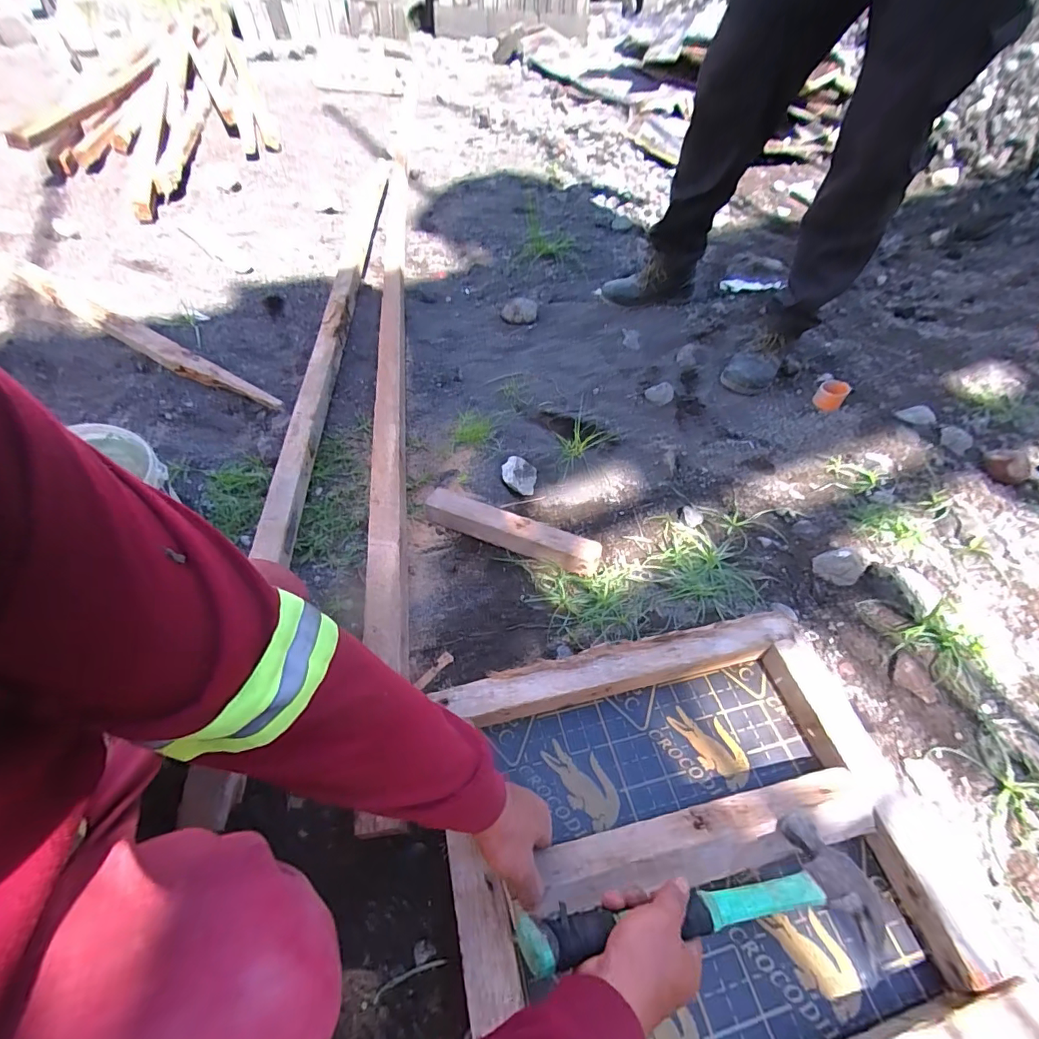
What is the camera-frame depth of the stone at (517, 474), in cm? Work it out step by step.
Opposite edges: (519, 456), (519, 495)
Actual size parallel to the image plane ≈ 7.9 cm
Size in pixels = 495 − 456 = 39 px
Focal length ≈ 480 px
Depth = focal length × actual size ÷ size in pixels = 480 × 7.9 ÷ 39 = 97.2 cm
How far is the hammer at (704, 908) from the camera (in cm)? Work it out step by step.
Opposite edges: (518, 915), (883, 908)
Actual size parallel to the image plane ≈ 29.0 cm
Size in pixels = √((883 − 518)² + (915 − 908)²) = 365 px
Depth = focal length × actual size ÷ size in pixels = 480 × 29.0 ÷ 365 = 38.1 cm
